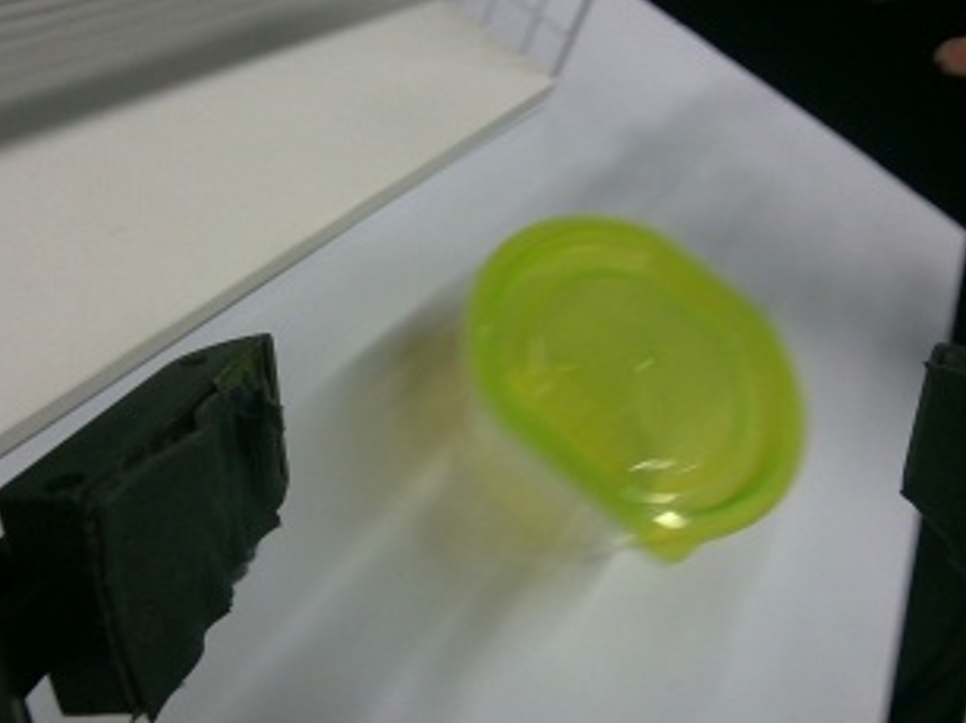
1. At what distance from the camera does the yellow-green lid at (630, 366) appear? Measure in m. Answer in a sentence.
From where the picture was taken, the yellow-green lid at (630, 366) is about 0.200m away.
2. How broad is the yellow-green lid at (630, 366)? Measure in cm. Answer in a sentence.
To fit around the yellow-green lid at (630, 366), the fingers should spread 10.3cm.
